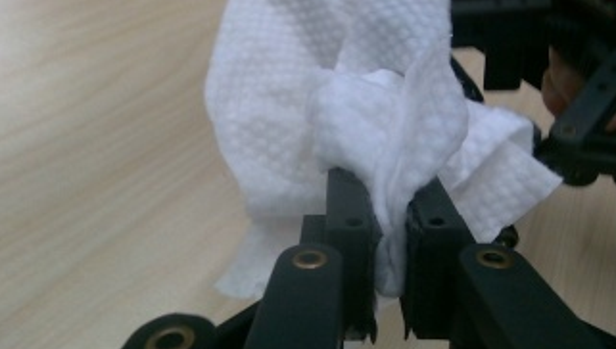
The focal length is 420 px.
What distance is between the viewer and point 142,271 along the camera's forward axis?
0.194 metres

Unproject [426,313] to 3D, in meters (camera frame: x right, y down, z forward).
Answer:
(0.022, 0.026, 0.077)

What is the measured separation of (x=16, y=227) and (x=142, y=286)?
6.1 cm

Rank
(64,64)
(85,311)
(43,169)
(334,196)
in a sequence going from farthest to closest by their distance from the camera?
(64,64) > (43,169) > (85,311) > (334,196)

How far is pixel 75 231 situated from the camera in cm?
19.7

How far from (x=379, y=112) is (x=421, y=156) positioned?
0.016 meters

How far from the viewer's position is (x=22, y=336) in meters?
0.168

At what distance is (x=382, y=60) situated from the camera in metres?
0.119

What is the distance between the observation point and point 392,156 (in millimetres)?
93

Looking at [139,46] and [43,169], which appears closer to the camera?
[43,169]

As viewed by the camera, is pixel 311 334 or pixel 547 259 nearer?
pixel 311 334

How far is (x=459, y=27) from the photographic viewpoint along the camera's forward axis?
0.577 ft

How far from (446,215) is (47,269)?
0.578ft

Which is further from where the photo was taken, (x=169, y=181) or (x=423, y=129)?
(x=169, y=181)

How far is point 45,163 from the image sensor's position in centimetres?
21.2

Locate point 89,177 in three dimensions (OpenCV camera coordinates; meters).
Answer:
(-0.108, 0.001, 0.214)

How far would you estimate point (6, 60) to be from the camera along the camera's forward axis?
9.54 inches

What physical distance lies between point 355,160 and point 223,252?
0.134m

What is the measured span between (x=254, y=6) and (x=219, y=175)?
128mm

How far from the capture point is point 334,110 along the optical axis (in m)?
0.098

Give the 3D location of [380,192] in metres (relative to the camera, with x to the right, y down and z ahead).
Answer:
(0.016, 0.004, 0.090)

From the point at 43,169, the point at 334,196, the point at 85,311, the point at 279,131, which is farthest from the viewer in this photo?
the point at 43,169

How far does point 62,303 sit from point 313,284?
0.518 ft
